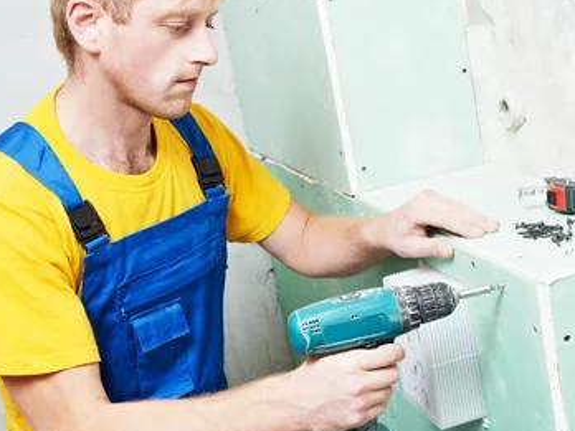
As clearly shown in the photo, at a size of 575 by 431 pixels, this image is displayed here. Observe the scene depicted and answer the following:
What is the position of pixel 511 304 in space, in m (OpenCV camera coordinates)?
(0.28, 0.11, 1.12)

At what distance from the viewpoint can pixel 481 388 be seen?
1.27 m

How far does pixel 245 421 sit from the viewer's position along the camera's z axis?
116cm

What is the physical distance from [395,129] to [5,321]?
2.35 ft

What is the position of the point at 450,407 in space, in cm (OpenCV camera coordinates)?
(23, 27, 126)

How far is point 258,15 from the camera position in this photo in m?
1.84

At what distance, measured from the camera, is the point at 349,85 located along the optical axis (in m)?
1.53

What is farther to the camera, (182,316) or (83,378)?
(182,316)

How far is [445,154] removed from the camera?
5.17 ft

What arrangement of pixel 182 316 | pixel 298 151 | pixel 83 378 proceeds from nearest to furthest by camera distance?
pixel 83 378, pixel 182 316, pixel 298 151

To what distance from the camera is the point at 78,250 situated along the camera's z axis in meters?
1.31

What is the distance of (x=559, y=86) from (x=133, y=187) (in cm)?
65

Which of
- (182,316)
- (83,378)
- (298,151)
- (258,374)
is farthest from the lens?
(258,374)

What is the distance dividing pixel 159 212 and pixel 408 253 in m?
0.39

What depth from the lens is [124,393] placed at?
1.43 meters

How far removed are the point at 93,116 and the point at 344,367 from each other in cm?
55

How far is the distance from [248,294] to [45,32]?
0.84 m

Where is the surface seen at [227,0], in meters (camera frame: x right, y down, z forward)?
(-0.14, -0.49, 2.07)

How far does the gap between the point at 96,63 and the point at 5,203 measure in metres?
0.25

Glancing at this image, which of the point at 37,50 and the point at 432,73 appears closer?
the point at 432,73

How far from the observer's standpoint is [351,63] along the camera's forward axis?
1529 mm

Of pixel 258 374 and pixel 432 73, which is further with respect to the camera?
pixel 258 374

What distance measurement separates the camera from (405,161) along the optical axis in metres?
1.58
